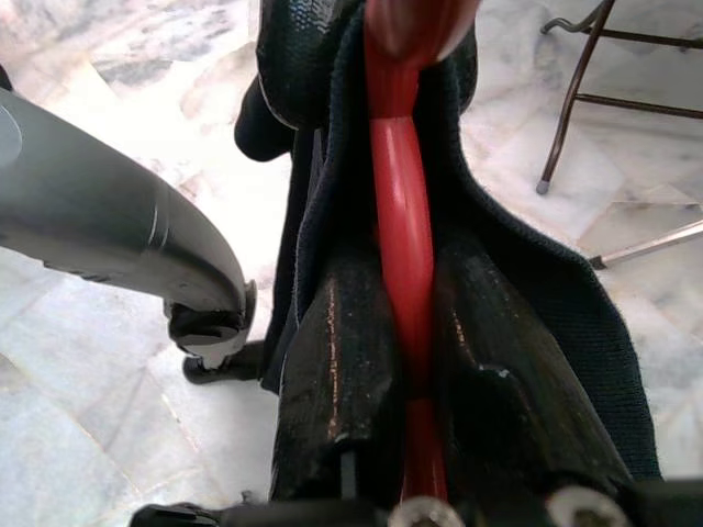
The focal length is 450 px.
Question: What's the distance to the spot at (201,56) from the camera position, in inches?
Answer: 47.8 in.

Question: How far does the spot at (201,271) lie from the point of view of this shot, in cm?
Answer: 37.8 cm.

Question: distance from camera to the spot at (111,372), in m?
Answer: 0.806 m.

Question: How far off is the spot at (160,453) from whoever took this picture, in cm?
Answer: 74.3 cm.

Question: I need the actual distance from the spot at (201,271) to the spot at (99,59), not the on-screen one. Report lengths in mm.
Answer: 1146 mm.

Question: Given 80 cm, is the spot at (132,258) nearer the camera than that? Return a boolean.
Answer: True

